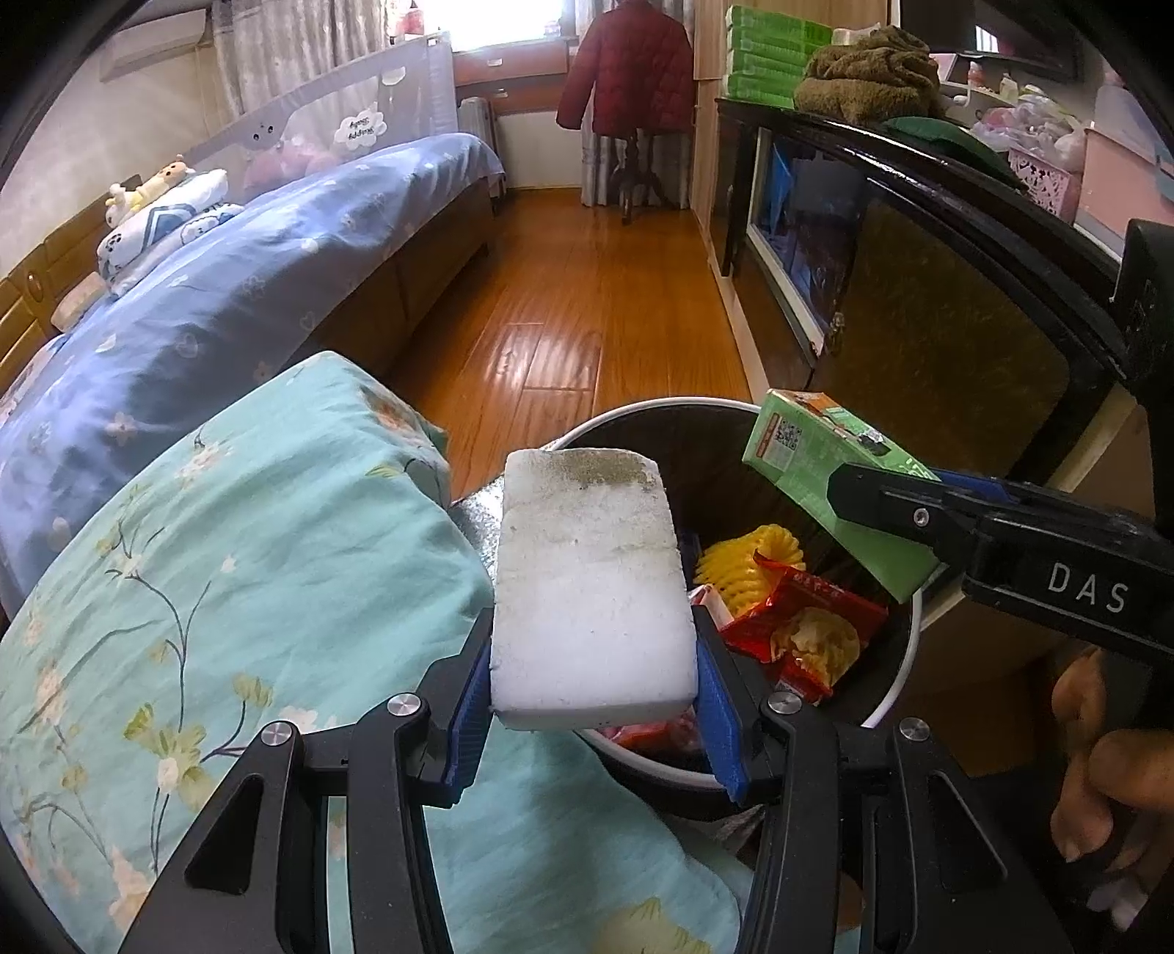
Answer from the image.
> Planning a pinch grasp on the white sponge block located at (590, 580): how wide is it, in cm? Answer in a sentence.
Edge to edge, the white sponge block located at (590, 580) spans 4.6 centimeters.
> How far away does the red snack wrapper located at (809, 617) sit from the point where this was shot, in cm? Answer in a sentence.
The camera is separated from the red snack wrapper located at (809, 617) by 20.3 centimeters.
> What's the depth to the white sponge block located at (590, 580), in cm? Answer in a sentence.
From where the picture was taken, the white sponge block located at (590, 580) is about 10.8 centimeters away.
